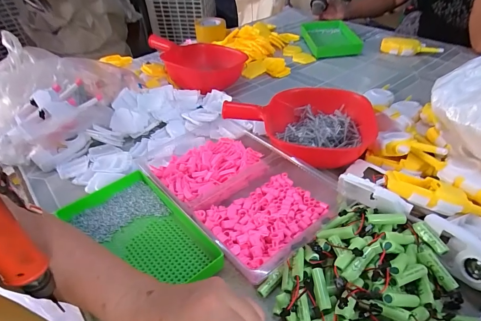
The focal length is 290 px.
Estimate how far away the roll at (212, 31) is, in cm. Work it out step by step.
Endpoints: (195, 30), (227, 30)
True span ≈ 11.8 cm
Span in the image = 227 - 195 = 32 px
Distance = focal length · true span / span in the image = 290 · 11.8 / 32 = 106.9 cm
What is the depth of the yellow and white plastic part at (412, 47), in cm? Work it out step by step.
Endpoints: (380, 45), (444, 49)
True span ≈ 19.4 cm
Span in the image = √((444 - 380)² + (49 - 45)²) = 64 px
Distance = focal length · true span / span in the image = 290 · 19.4 / 64 = 87.9 cm
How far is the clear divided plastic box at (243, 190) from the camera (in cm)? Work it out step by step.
Endpoints: (171, 140), (285, 261)
True span ≈ 28.6 cm
Span in the image = √((285 - 171)² + (261 - 140)²) = 166 px
Distance = focal length · true span / span in the image = 290 · 28.6 / 166 = 50.0 cm
